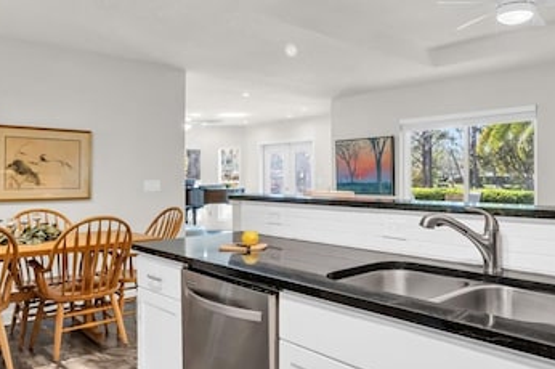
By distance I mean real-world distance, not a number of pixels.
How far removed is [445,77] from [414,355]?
203 inches

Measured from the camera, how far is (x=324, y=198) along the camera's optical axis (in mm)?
2368

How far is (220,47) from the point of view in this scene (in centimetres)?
468

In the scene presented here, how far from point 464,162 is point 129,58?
3965 millimetres

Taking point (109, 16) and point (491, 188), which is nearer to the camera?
point (109, 16)

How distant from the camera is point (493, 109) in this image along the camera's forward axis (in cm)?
541

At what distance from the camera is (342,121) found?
739 cm

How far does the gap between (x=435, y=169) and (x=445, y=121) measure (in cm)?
64

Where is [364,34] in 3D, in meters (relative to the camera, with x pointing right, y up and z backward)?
(0.80, 1.35, -4.43)

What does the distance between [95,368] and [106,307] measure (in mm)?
603

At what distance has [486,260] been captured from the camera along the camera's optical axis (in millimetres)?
1533

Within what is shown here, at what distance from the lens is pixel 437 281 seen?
5.46ft

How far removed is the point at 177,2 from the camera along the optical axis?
3.55m

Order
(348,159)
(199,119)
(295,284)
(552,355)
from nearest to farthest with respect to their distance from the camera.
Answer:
(552,355) < (295,284) < (348,159) < (199,119)

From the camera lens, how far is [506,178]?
5494mm

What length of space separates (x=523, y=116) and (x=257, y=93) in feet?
12.3

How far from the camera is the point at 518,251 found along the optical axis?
1.54m

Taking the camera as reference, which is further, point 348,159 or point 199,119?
point 199,119

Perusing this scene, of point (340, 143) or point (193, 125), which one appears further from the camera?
point (193, 125)

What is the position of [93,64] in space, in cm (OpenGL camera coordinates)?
(-173, 115, -508)

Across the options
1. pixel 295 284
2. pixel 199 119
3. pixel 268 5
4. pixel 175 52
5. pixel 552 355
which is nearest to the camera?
pixel 552 355

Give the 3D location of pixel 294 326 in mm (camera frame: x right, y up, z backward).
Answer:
(56, -421, -1482)

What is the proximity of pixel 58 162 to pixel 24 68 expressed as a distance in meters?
0.87
